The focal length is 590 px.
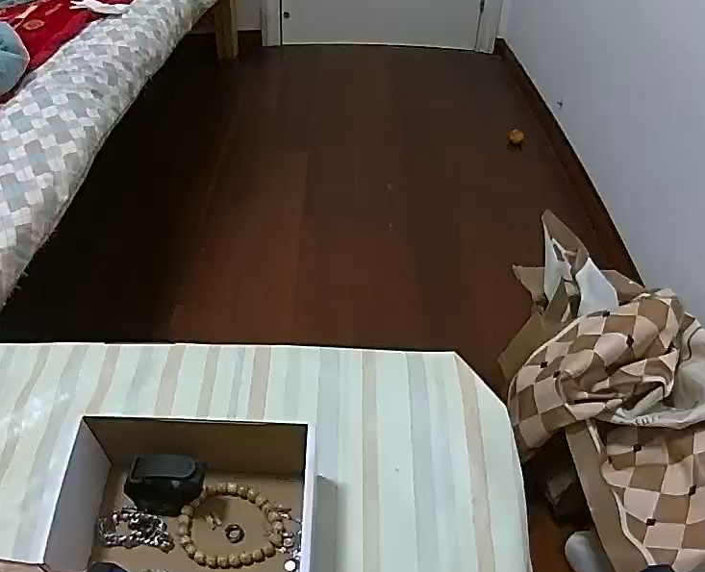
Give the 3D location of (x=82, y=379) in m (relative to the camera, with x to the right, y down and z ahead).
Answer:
(-0.247, 0.076, 0.497)

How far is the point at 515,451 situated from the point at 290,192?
1.121m

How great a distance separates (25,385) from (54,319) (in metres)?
0.722

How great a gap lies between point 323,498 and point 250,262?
90.3 centimetres

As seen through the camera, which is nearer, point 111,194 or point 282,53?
point 111,194

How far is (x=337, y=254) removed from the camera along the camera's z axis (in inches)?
51.17

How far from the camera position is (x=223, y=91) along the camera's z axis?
1916 mm

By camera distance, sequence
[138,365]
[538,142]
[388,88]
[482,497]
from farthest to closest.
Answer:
1. [388,88]
2. [538,142]
3. [138,365]
4. [482,497]

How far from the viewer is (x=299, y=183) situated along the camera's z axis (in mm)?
1502

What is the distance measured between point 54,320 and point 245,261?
432 mm

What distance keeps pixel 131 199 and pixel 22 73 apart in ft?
1.843

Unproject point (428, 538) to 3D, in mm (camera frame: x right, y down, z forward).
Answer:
(55, 181, 397)

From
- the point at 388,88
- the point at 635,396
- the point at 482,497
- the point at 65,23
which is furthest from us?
the point at 388,88

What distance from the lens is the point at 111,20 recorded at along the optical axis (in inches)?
46.83

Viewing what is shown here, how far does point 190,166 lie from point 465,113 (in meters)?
0.868

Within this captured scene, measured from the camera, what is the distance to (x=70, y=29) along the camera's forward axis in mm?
1125

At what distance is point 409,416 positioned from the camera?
47.2 centimetres

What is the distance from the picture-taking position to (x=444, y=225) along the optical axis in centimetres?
139.4

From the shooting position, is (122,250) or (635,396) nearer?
(635,396)

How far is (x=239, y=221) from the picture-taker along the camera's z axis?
1.381m

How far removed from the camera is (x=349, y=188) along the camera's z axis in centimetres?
148.9

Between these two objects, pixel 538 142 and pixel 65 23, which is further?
pixel 538 142

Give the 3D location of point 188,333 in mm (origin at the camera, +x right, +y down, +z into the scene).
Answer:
(-320, 85, 1123)
